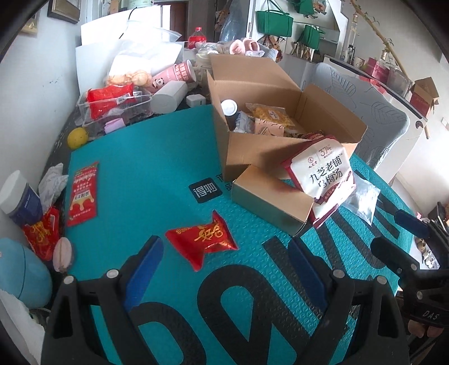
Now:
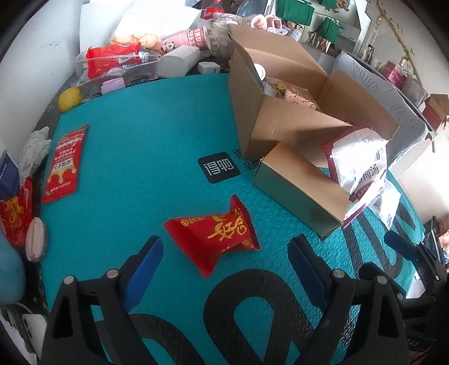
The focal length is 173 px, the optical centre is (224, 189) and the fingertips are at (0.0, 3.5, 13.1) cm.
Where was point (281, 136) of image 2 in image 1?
[250, 160]
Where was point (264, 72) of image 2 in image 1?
[235, 105]
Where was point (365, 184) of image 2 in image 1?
[330, 188]
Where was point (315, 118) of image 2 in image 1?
[276, 142]
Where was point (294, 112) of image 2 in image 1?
[257, 140]
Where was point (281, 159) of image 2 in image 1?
[251, 179]
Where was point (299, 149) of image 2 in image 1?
[266, 168]
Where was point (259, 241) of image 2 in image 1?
[237, 243]
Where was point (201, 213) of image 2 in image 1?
[191, 225]
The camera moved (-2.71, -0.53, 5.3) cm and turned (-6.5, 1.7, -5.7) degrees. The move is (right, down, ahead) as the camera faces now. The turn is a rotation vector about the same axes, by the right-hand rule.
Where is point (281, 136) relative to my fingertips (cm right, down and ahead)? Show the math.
In image 1: (250, 160)
Lens distortion: too large to triangulate
Estimated depth ≈ 16.9 cm
Right of the camera ≈ 6.1 cm
Down from the camera ≈ -5.7 cm
Offset = (right, down, depth) − fingertips = (6.1, -5.7, 16.9) − (0.0, 3.5, 13.1) = (6.1, -9.2, 3.8) cm
If I closed now, would that point be between the fingertips? no
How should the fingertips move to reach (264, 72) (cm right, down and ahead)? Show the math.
In image 1: (235, 105)
Lens distortion: too large to triangulate
Estimated depth ≈ 19.1 cm
Right of the camera ≈ 5.5 cm
Down from the camera ≈ -16.1 cm
Offset = (right, down, depth) − fingertips = (5.5, -16.1, 19.1) − (0.0, 3.5, 13.1) = (5.5, -19.6, 6.0) cm
If I closed now, would that point be between the fingertips? no
